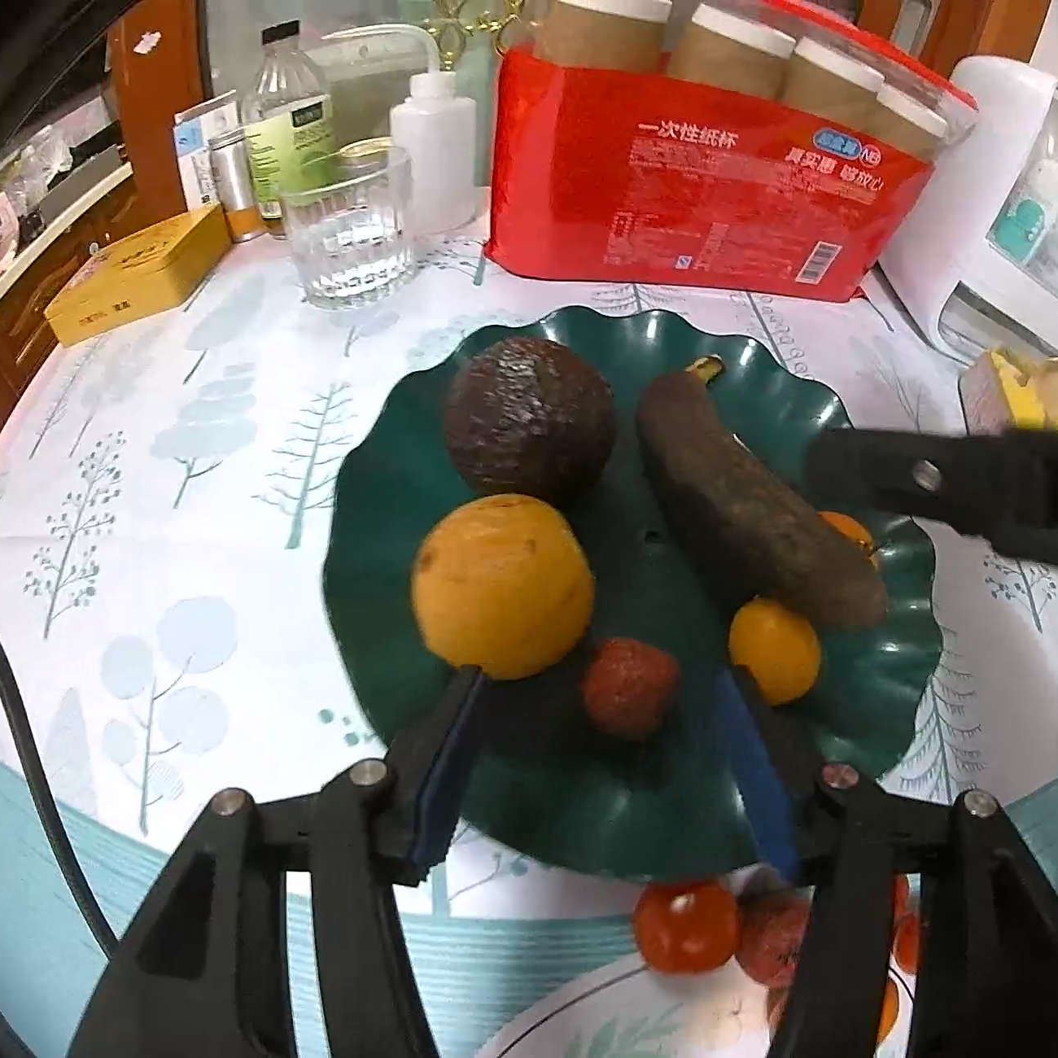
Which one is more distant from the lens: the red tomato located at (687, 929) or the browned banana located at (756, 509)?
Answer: The browned banana
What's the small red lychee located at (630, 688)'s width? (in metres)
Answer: 0.027 metres
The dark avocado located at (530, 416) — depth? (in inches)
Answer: 5.9 inches
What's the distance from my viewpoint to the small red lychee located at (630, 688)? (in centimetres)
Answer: 13.8 centimetres
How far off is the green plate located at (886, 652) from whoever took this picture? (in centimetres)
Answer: 17.1 centimetres
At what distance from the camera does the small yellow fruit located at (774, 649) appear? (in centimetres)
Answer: 14.9 centimetres
